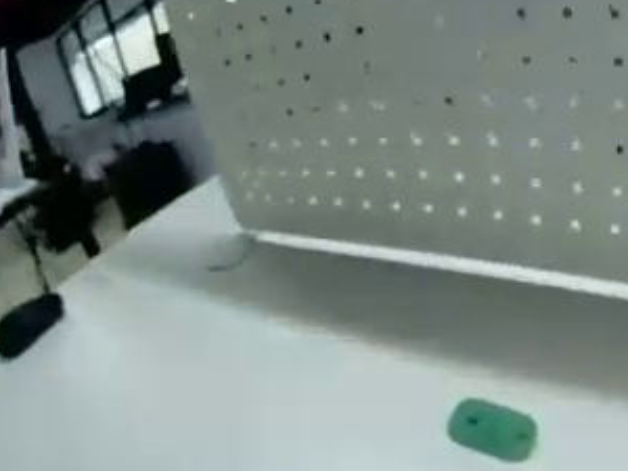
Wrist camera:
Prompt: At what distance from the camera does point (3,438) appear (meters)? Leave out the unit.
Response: 0.277

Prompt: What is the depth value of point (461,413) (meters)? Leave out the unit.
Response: 0.197

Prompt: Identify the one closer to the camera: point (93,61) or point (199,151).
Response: point (199,151)

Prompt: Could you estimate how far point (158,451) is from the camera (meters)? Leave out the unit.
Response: 0.237

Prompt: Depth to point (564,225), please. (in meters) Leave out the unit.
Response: 0.245

